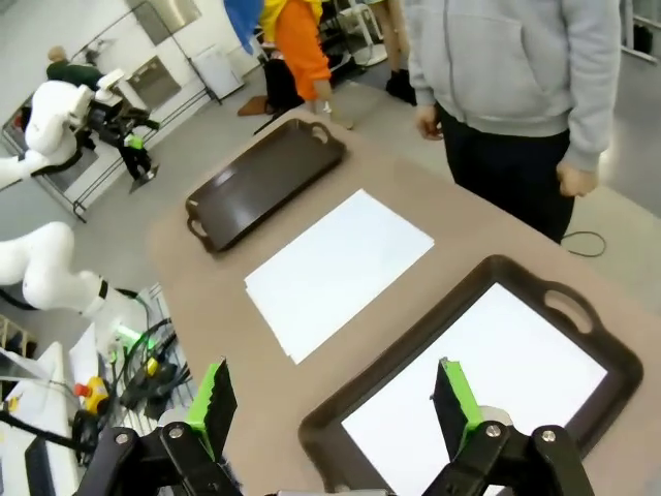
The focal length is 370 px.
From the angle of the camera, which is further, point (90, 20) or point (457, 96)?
point (90, 20)

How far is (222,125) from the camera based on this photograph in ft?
11.738

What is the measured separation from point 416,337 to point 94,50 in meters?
4.457

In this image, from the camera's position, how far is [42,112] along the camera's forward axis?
603 millimetres

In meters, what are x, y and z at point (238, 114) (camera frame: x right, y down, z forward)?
(-0.970, -1.497, 3.587)

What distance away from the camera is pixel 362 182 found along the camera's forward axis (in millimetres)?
757

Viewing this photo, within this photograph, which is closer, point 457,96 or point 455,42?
point 455,42

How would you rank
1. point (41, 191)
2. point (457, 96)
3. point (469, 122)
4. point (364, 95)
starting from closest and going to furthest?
point (457, 96) → point (469, 122) → point (364, 95) → point (41, 191)

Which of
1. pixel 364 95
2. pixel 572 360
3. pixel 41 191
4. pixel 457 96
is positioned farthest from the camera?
pixel 41 191

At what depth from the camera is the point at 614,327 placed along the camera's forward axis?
1.303 feet

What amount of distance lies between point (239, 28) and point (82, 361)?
6.193ft

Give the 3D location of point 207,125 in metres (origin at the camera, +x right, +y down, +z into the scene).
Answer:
(-1.368, -1.462, 3.765)

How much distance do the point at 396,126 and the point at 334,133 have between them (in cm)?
161.5

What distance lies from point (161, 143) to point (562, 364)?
15.200 feet

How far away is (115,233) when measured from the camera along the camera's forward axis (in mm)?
3187

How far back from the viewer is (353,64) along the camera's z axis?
9.942 feet

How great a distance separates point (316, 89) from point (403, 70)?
29.26 inches

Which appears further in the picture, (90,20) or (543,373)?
(90,20)

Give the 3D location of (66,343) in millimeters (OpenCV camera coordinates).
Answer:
(-2194, 700, 2483)

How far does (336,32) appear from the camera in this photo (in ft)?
8.971

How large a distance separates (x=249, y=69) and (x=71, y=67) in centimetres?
229.5

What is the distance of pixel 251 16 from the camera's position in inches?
68.71

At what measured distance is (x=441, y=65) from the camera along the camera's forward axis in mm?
636
